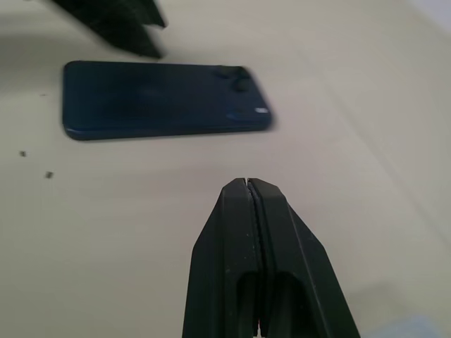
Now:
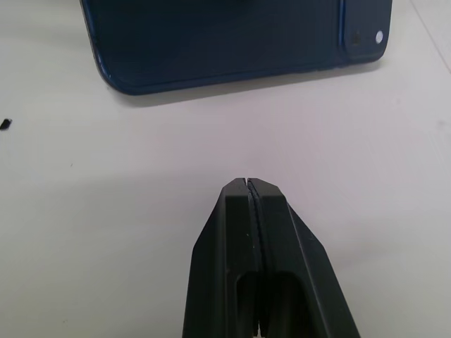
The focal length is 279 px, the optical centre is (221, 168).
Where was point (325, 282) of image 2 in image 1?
on the gripper
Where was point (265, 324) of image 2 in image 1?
on the gripper
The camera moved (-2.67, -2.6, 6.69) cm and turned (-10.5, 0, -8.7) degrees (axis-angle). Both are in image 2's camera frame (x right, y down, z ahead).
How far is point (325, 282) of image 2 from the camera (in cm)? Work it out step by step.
Same point in image 1: it moves with the camera, so can't triangulate
Depth ≈ 5.7 cm
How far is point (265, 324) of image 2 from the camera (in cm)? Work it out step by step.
Same point in image 1: it moves with the camera, so can't triangulate
Depth ≈ 6.5 cm
